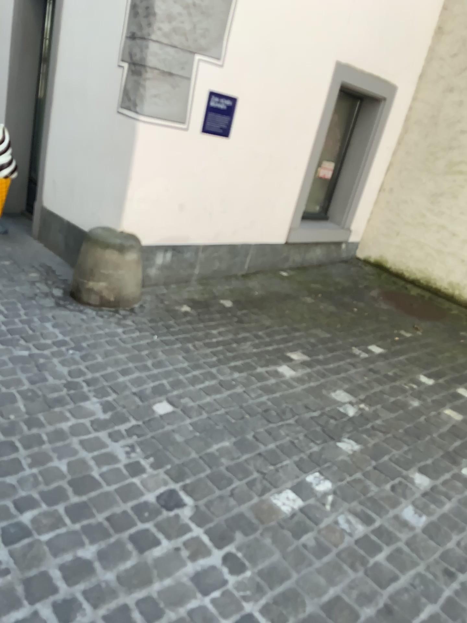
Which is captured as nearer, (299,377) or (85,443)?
(85,443)

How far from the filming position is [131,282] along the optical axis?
11.2ft

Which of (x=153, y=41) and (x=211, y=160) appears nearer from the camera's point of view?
(x=153, y=41)

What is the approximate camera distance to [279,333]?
3527mm

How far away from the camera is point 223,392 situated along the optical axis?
8.73ft

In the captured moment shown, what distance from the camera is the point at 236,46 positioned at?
3480 millimetres

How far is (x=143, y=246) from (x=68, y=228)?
1017 millimetres

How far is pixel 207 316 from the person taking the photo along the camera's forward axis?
355 cm

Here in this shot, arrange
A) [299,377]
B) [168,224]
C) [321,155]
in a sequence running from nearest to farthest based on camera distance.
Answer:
[299,377] → [168,224] → [321,155]

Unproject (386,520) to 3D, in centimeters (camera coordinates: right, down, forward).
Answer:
(59, 82, 197)

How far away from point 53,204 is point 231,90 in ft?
6.19

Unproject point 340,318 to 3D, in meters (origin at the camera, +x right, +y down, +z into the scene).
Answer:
(0.85, 0.07, 4.05)

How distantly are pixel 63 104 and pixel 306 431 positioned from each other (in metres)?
3.35

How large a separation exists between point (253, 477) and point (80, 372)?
1.06m

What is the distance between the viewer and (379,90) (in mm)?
4840

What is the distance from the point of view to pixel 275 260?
4941mm

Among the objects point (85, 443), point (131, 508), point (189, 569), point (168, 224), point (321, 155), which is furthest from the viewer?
point (321, 155)

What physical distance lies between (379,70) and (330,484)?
404 cm

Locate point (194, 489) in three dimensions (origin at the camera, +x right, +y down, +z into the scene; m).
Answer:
(-0.15, 0.69, 1.96)

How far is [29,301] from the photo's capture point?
3.31m

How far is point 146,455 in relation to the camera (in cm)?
209

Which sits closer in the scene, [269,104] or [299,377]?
[299,377]

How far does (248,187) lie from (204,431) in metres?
2.39
